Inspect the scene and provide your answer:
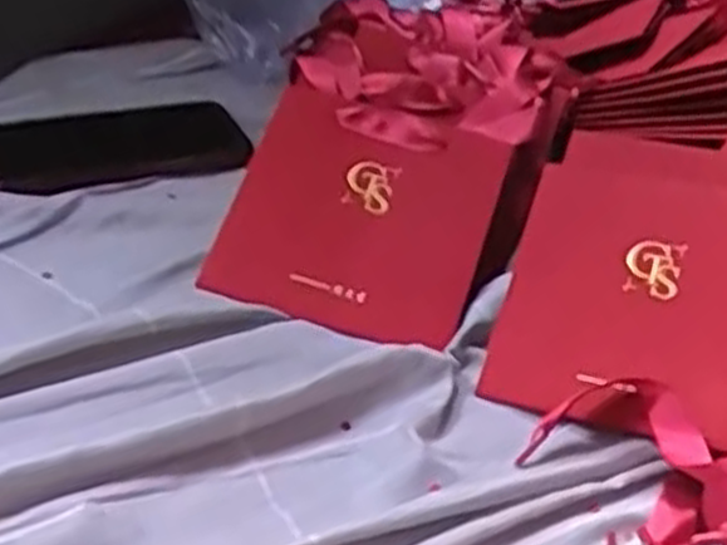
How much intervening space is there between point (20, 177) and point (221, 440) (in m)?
0.244

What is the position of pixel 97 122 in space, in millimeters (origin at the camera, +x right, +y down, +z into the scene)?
(-173, -98, 644)

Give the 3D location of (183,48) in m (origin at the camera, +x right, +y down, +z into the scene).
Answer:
(-0.136, -0.170, 0.750)

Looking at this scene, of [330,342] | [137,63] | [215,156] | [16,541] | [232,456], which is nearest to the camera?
[16,541]

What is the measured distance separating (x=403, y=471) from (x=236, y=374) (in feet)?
0.337

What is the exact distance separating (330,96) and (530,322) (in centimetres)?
18.1

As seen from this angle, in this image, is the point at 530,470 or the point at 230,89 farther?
the point at 230,89

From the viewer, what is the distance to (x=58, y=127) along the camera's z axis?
62.5cm

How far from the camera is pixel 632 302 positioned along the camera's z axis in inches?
19.44

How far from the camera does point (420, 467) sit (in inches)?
16.89

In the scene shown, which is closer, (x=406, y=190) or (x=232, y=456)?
(x=232, y=456)

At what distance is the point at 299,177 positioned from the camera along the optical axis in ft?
1.793

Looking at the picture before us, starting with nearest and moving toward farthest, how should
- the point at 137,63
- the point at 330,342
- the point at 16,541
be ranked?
the point at 16,541
the point at 330,342
the point at 137,63

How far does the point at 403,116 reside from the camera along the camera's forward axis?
56.9 cm

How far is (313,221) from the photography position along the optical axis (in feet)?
1.762

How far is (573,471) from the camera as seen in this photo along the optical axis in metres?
0.440

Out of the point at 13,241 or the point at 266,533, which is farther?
the point at 13,241

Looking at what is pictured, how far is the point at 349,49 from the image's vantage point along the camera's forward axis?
2.024 ft

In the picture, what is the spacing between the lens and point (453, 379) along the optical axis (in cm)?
48.5

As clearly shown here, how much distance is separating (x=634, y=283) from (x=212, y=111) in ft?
1.045

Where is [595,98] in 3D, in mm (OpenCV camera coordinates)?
(152, -114, 642)

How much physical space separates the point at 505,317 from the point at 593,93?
0.692 ft

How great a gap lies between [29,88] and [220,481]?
1.250ft
